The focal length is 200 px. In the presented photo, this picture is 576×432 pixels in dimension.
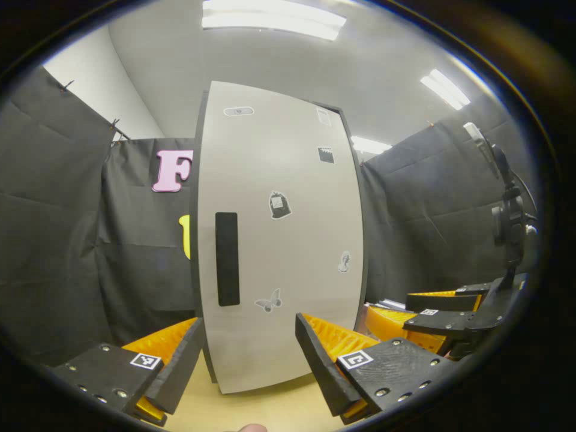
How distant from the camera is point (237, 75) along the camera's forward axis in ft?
4.987

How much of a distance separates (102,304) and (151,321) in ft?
0.928

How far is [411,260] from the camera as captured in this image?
95.0 cm

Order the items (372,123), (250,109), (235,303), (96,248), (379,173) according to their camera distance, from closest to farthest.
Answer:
(235,303), (250,109), (96,248), (379,173), (372,123)

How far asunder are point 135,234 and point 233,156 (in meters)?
0.801

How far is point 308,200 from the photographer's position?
0.379 metres

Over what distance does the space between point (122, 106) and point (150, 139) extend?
101.9 centimetres

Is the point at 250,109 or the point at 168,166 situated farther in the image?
the point at 168,166

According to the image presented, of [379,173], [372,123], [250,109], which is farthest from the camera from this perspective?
[372,123]

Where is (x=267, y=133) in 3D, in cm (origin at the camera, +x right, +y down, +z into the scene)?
(-3.6, -20.0, 37.4)

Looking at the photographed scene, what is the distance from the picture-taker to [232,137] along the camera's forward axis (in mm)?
339

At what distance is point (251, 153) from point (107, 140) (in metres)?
1.183

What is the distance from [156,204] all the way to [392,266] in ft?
4.822

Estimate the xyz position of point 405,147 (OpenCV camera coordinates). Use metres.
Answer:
(0.928, -0.572, 1.186)

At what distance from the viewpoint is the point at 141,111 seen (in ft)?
4.945

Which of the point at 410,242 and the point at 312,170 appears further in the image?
the point at 410,242

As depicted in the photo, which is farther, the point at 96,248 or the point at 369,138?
the point at 369,138

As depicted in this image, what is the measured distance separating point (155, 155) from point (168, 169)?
16.2 cm

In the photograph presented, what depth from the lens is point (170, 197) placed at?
2.907 ft

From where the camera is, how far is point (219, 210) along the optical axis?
30.3 centimetres

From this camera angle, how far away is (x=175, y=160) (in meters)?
0.977

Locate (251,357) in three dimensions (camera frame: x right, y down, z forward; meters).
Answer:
(-0.052, 0.314, 0.274)

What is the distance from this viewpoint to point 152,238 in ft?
2.534
